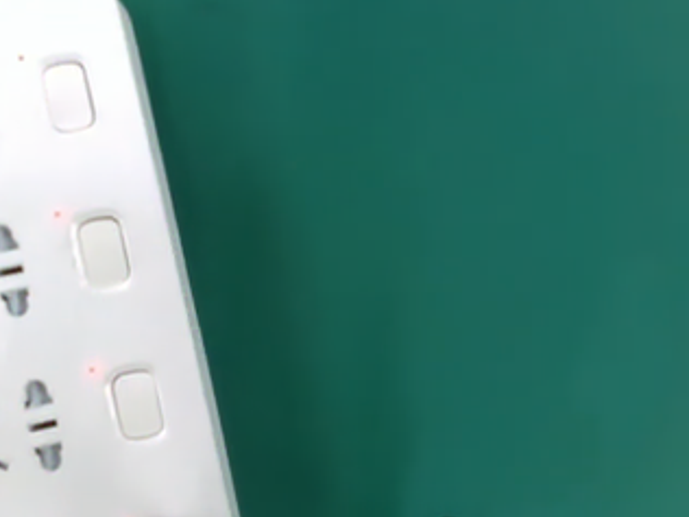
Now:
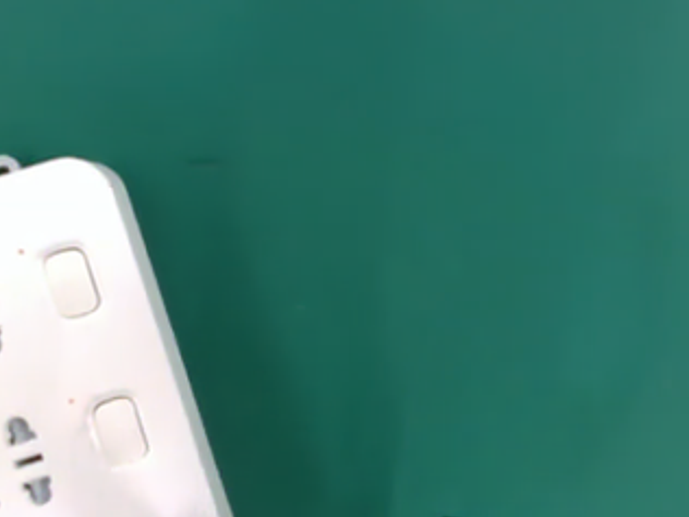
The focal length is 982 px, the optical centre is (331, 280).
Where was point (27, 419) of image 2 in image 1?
[11, 227]
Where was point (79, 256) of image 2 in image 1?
[79, 70]
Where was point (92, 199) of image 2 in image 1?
[95, 12]
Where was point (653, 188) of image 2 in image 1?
[654, 70]
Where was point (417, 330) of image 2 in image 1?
[409, 191]
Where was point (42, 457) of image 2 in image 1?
[23, 266]
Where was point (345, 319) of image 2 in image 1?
[338, 174]
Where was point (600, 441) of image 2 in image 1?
[583, 319]
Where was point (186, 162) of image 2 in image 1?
[192, 3]
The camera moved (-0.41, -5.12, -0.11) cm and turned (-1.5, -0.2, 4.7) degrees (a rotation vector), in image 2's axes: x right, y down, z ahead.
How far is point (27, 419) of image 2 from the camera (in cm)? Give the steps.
Match in image 1: (11, 227)
Lens distortion: small
Without the rotation = (11, 227) rotated by (1.5, 0.2, -4.7) degrees = (10, 228)
Disparity in y = 228 − 419 = -191 px
Pixels from centre = 228 − 280 = -52 px
Depth = (focal length × move down − pixels from centre × move ahead) ÷ disparity = (982 × (-5.12) − (-52) × (-0.11)) ÷ (-191) = (-5027.84 − 5.72) ÷ (-191) = -5033.56 ÷ (-191) = 26.4 cm
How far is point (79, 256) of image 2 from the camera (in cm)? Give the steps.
Match in image 1: (79, 70)
Lens distortion: small
Without the rotation = (79, 70) rotated by (1.5, 0.2, -4.7) degrees = (64, 65)
Disparity in y = 65 − 256 = -191 px
Pixels from centre = 65 − 280 = -215 px
Depth = (focal length × move down − pixels from centre × move ahead) ÷ disparity = (982 × (-5.12) − (-215) × (-0.11)) ÷ (-191) = (-5027.84 − 23.65) ÷ (-191) = -5051.49 ÷ (-191) = 26.4 cm
